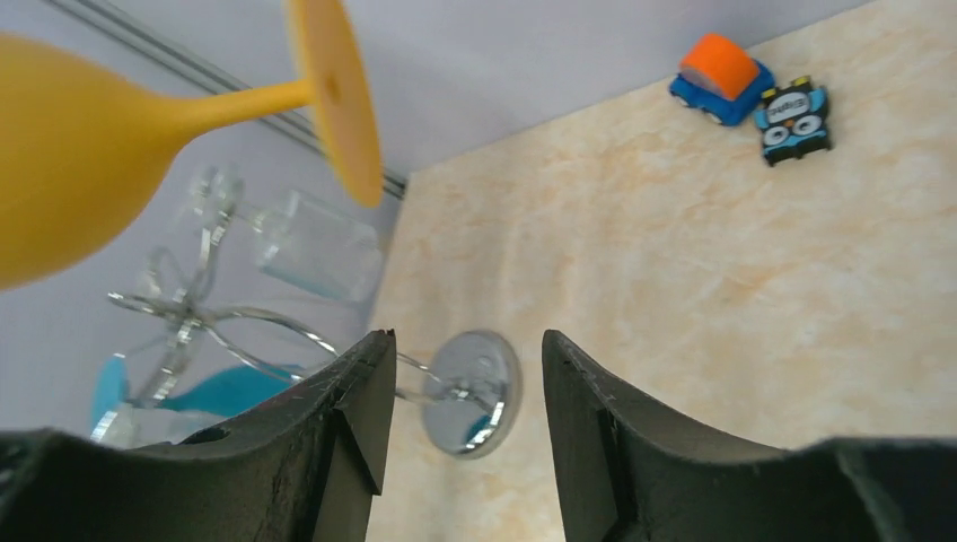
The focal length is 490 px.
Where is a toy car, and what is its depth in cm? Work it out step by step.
Position in the image: (722, 79)
Endpoints: (685, 56), (754, 109)
Apparent size = √((754 − 685)² + (109 − 56)²) = 87 px
Actual size ≈ 8.0 cm
Distance from the camera = focal length × actual size / apparent size = 490 × 8.0 / 87 = 45.1 cm
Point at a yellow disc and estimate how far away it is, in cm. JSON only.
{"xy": [324, 50], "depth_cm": 13.0}
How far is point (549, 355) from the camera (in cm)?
14.4
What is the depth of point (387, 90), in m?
0.67
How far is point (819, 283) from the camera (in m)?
0.36
